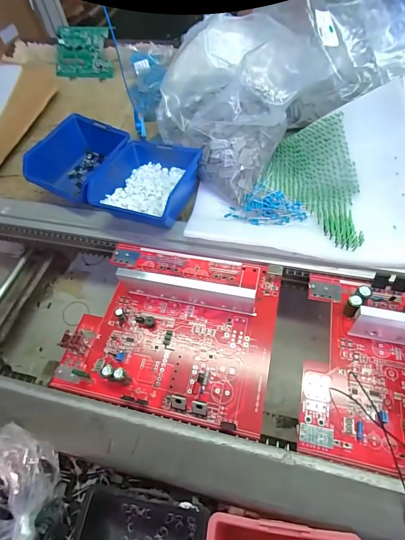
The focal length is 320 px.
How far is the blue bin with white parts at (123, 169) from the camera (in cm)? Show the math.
Endpoints: (92, 175), (194, 190)
Physical size ≈ 14.3 cm
Size in pixels = sqrt((194 - 92)^2 + (190 - 175)^2) = 103 px
Depth = focal length * physical size / size in pixels = 320 * 14.3 / 103 = 44.4 cm
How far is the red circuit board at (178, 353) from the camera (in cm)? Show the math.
Endpoints: (63, 336), (266, 390)
Physical size ≈ 23.4 cm
Size in pixels = sqrt((266 - 63)^2 + (390 - 336)^2) = 210 px
Depth = focal length * physical size / size in pixels = 320 * 23.4 / 210 = 35.7 cm
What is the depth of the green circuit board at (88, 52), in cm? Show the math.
Endpoints: (56, 64), (113, 64)
Physical size ≈ 11.7 cm
Size in pixels = 113 - 56 = 57 px
Depth = focal length * physical size / size in pixels = 320 * 11.7 / 57 = 65.7 cm
